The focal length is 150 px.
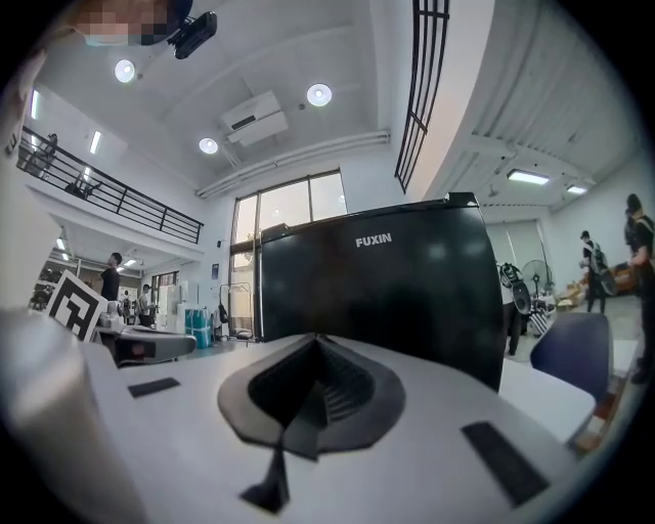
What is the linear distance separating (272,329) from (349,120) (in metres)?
5.485

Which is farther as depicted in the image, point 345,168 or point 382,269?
point 345,168

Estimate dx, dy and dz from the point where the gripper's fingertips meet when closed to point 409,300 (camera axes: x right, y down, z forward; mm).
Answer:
(131, 3, 80)

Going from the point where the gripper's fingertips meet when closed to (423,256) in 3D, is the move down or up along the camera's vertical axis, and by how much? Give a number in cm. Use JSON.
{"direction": "up", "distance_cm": 5.6}

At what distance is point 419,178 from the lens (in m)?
2.065

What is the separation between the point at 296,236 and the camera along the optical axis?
265 millimetres

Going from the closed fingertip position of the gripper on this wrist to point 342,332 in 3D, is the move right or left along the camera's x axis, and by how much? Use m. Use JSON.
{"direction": "right", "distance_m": 0.042}

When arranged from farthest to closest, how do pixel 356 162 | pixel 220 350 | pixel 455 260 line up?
pixel 356 162 → pixel 220 350 → pixel 455 260

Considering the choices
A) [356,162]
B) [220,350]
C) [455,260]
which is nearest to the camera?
[455,260]

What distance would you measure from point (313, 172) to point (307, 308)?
4.875m

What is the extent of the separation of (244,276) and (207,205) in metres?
3.304

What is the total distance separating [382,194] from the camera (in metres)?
3.337

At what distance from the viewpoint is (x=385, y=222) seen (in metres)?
0.218

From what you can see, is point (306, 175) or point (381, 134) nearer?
point (381, 134)

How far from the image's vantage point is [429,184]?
1.794 metres

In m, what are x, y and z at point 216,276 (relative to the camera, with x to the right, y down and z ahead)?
(-2.944, 0.530, 4.021)

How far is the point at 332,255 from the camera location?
236 mm

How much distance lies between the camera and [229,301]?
4078 mm

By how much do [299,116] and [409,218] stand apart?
521.6 cm

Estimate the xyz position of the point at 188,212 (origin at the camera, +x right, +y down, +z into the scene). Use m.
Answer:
(-4.306, -1.550, 4.170)

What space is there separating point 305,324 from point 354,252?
0.134m

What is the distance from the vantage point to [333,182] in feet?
13.556

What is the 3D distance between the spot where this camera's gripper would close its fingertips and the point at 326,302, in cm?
12.0

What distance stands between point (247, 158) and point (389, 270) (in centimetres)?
613.6

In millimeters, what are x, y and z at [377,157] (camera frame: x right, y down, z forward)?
(1592, -2729, 3564)

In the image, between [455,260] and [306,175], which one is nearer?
[455,260]

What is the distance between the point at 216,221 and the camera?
178.24 inches
